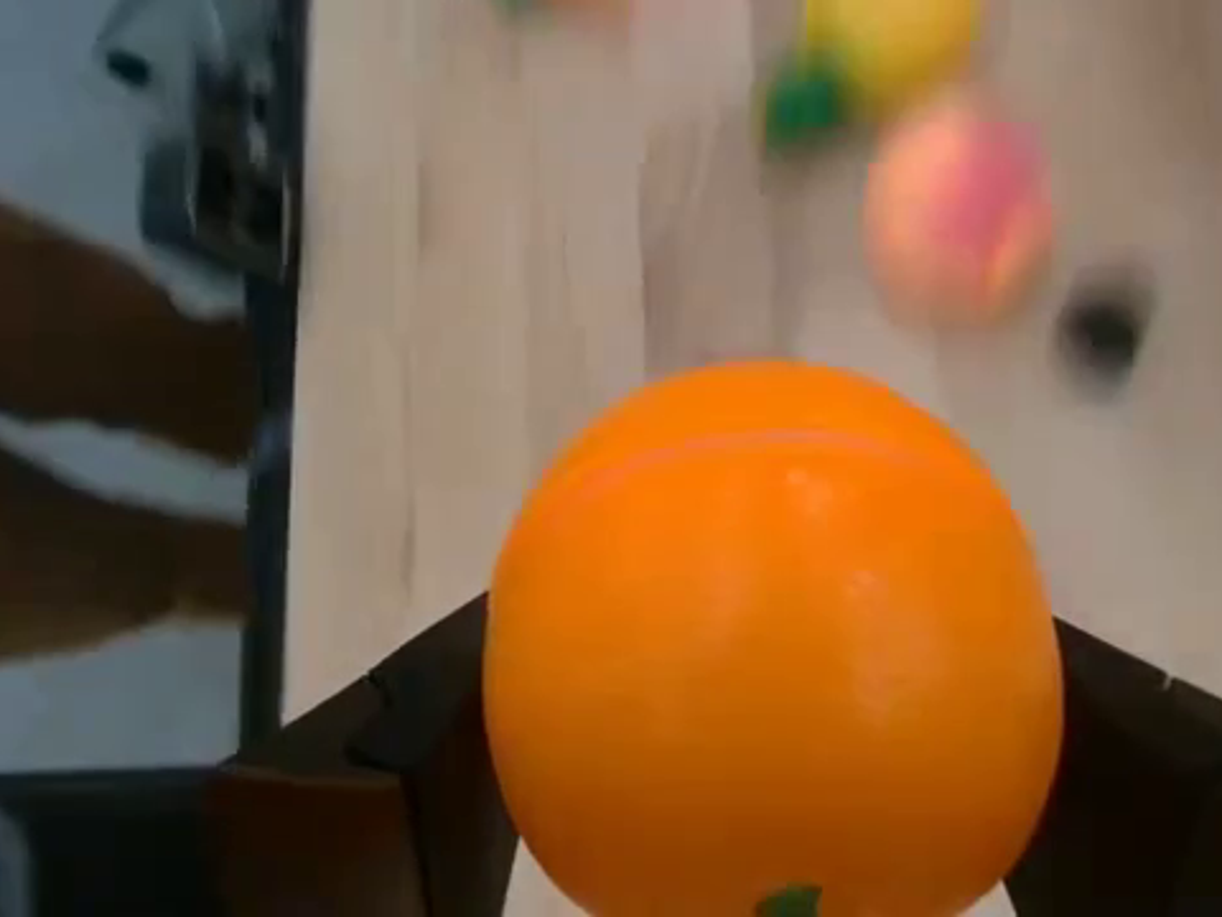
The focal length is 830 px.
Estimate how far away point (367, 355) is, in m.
0.318
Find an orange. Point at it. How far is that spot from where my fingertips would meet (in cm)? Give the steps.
Where the fingertips would meet: pixel (762, 606), depth ~ 10.9 cm
Orange: pixel (777, 691), depth ~ 6.2 cm
Ahead = object depth - fingertip depth = 6.2 - 10.9 = -4.7 cm
Right of the fingertips ~ -0.3 cm
Down from the fingertips ~ -0.2 cm
Distance = sqrt(ahead**2 + right**2 + down**2) = sqrt((-4.7)**2 + (-0.3)**2 + (-0.2)**2) = 4.7 cm
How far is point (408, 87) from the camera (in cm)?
33.6
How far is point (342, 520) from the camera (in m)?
0.307
